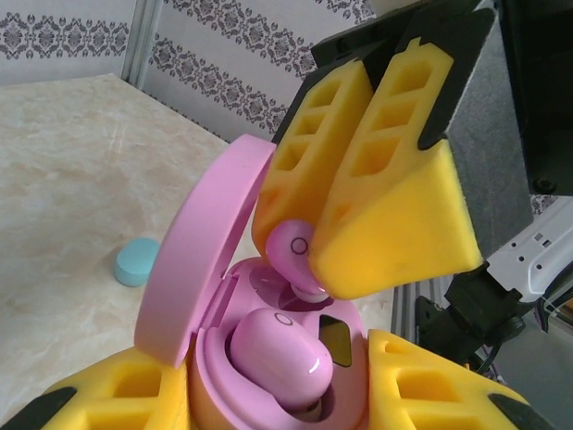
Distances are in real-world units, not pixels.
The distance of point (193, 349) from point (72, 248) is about 0.38 m.
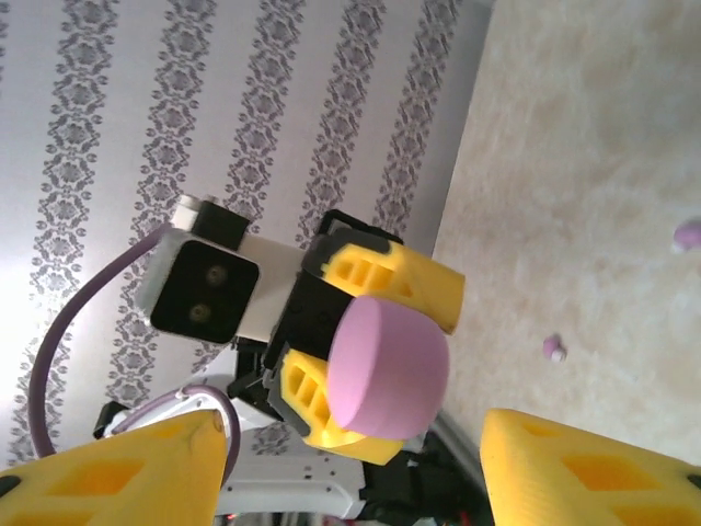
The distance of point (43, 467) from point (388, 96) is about 0.79 m.
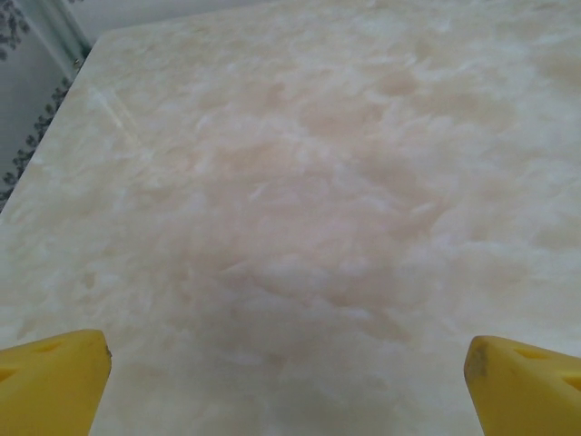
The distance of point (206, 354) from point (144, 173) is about 0.17 m.
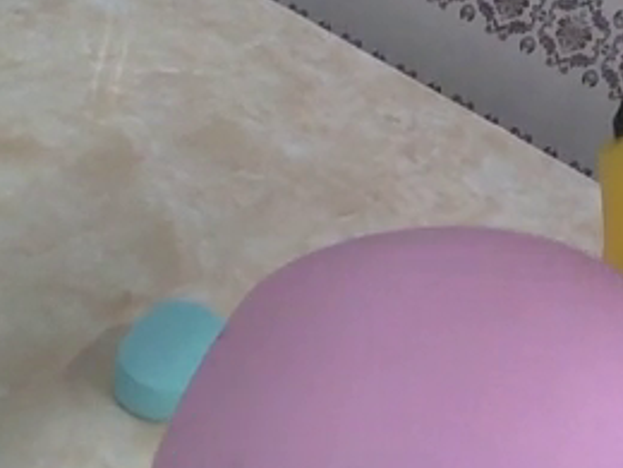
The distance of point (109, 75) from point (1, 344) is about 0.26 m.
